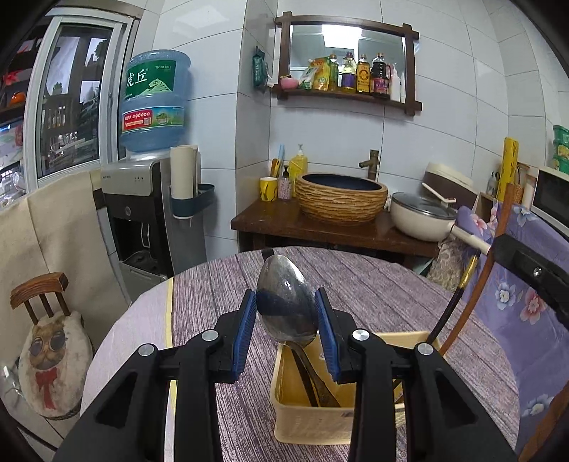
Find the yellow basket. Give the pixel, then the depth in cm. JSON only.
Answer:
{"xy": [309, 423], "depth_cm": 12.0}

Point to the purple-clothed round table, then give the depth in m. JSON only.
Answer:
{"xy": [373, 284], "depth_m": 0.469}

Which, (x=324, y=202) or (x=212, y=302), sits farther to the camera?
(x=324, y=202)

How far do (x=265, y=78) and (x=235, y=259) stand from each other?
0.73 m

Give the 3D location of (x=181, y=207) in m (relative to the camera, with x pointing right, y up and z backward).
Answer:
(-0.330, 0.100, -0.638)

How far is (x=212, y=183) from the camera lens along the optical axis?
81.6cm

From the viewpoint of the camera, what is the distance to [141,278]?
72.9 centimetres

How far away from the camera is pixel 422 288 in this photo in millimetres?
449

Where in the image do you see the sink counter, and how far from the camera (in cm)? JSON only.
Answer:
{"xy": [285, 220], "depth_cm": 81.2}

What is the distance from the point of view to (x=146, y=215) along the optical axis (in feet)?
2.00

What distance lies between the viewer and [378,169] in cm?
101.4

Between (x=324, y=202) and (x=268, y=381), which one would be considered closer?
(x=268, y=381)

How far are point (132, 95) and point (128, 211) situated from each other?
412 mm

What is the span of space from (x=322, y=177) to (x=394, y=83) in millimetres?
610

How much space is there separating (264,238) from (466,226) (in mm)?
775

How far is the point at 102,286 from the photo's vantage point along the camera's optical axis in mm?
663

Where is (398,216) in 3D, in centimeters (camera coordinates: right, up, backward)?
(41.1, 8.0, -71.8)

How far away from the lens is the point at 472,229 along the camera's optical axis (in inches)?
22.22

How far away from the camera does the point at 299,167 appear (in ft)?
3.40

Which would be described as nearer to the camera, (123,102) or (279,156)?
(123,102)
